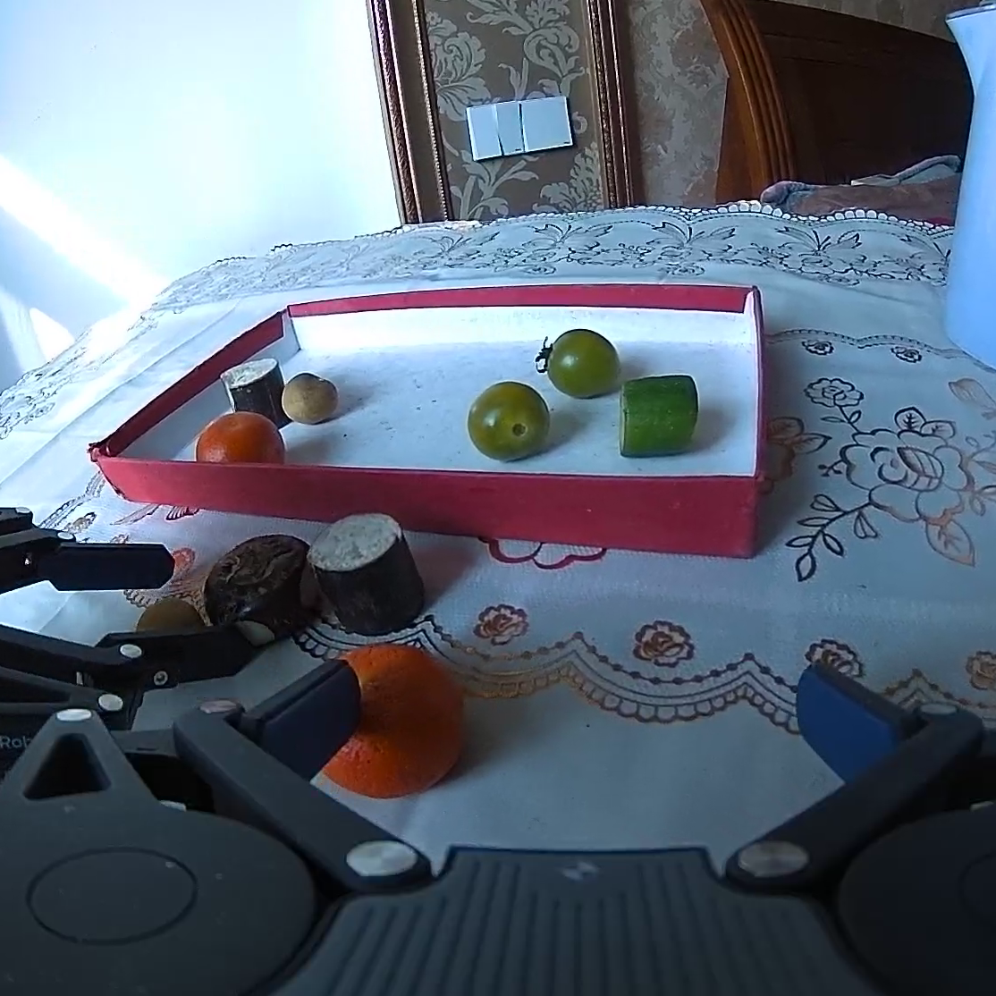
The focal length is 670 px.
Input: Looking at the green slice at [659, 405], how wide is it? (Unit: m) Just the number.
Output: 0.030
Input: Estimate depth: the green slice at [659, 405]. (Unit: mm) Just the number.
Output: 256
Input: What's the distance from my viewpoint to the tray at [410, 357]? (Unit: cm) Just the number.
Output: 39.0
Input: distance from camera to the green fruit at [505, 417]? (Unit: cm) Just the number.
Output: 26.4
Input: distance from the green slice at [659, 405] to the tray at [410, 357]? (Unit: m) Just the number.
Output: 0.196
